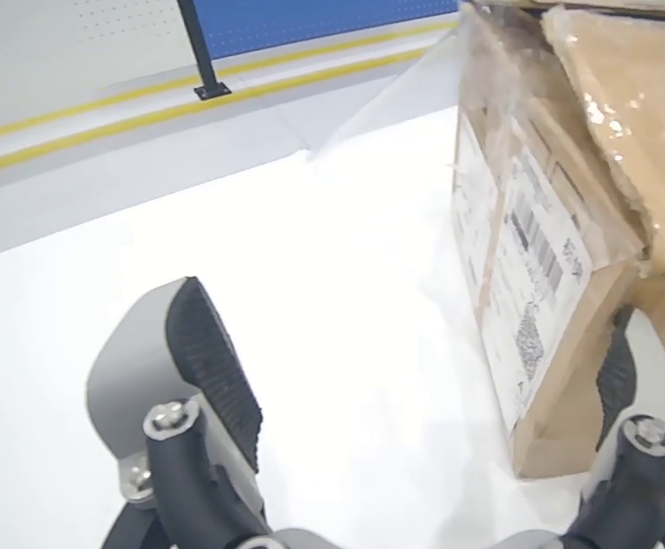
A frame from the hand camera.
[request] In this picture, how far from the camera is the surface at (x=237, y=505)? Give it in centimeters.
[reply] Depth: 7.4 cm.
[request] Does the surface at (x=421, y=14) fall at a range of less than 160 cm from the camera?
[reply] No.
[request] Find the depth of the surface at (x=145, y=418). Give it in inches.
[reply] It's roughly 3.6 in from the lens.
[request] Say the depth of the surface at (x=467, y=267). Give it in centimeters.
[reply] Approximately 28.7 cm.
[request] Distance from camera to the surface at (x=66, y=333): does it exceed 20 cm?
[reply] Yes.
